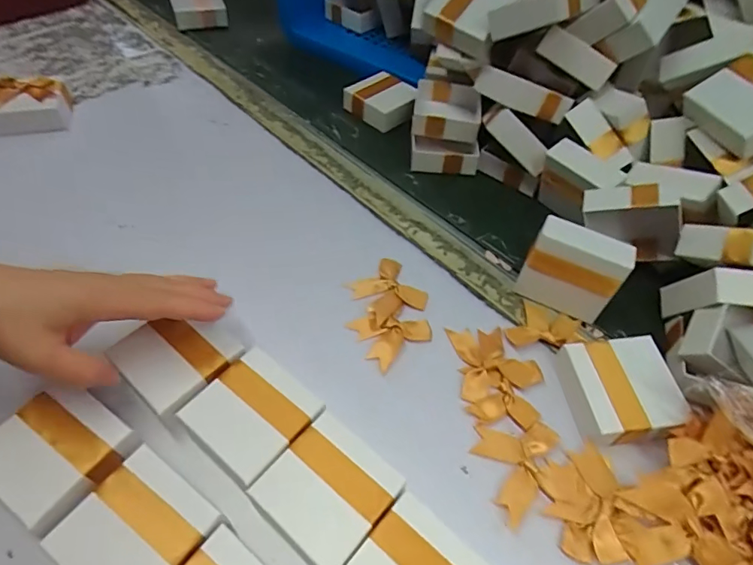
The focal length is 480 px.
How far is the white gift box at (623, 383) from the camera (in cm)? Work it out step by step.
Edges: (568, 404), (670, 370)
Actual span: about 7.7 cm
Span in pixels = sqrt((670 - 568)^2 + (404 - 370)^2) = 108 px
Depth = focal length * actual span / span in pixels = 480 * 7.7 / 108 = 34.2 cm
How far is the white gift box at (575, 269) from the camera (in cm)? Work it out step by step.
Edges: (529, 250), (620, 288)
Actual span: about 7.9 cm
Span in pixels = sqrt((620 - 529)^2 + (288 - 250)^2) = 99 px
Depth = focal length * actual span / span in pixels = 480 * 7.9 / 99 = 38.3 cm
